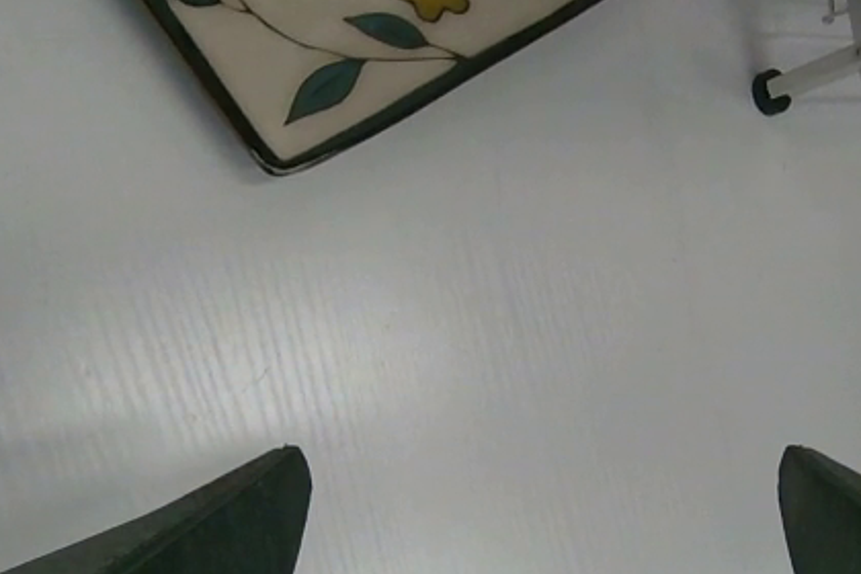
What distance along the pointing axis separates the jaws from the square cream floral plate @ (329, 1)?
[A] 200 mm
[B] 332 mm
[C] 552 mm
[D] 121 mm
[A] 200 mm

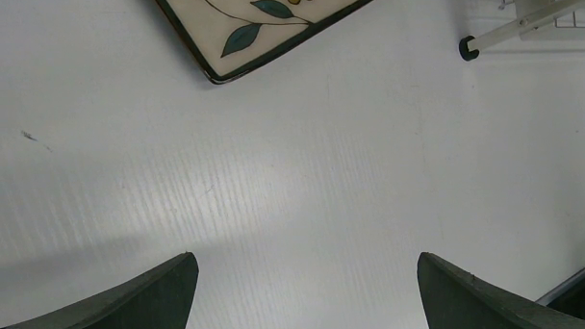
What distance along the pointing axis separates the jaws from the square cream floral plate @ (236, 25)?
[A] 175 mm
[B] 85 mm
[A] 175 mm

